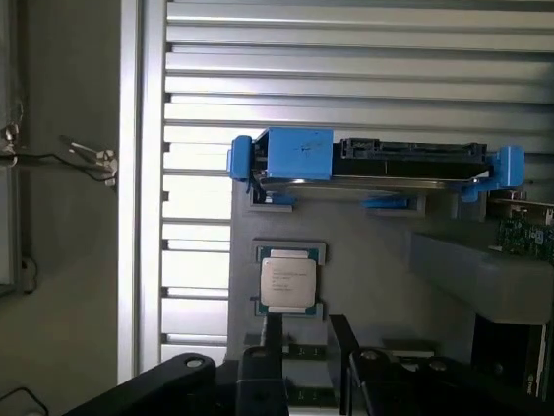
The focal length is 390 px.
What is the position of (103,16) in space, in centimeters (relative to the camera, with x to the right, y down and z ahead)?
(-49.8, -55.0, 111.3)

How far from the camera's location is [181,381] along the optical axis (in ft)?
0.31

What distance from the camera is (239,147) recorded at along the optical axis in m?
0.15

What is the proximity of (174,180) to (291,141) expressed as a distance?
0.19 meters

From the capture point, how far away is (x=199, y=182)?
0.32 m

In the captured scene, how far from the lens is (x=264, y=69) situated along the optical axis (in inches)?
12.37

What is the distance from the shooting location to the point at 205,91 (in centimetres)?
31.6

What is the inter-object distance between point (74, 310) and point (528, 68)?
1249mm

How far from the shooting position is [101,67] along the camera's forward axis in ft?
3.66

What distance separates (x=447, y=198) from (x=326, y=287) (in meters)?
0.12

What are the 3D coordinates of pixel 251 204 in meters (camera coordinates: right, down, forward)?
(-0.018, -0.002, 0.271)

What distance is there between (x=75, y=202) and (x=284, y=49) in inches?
40.90

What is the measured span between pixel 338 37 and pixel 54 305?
1195 mm

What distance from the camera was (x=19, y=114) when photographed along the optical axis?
3.456 ft

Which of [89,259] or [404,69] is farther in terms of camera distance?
[89,259]

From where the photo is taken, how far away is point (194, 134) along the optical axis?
12.47 inches

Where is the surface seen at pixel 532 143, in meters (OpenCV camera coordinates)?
(0.206, -0.052, 0.313)

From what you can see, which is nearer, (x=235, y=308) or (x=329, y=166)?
(x=329, y=166)

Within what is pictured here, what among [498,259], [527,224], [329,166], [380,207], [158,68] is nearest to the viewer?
[329,166]

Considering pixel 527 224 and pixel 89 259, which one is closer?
pixel 527 224

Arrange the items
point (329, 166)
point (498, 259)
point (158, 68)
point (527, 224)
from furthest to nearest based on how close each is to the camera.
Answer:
point (158, 68), point (527, 224), point (498, 259), point (329, 166)

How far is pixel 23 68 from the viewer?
1.12 meters

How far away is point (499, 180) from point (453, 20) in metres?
0.21
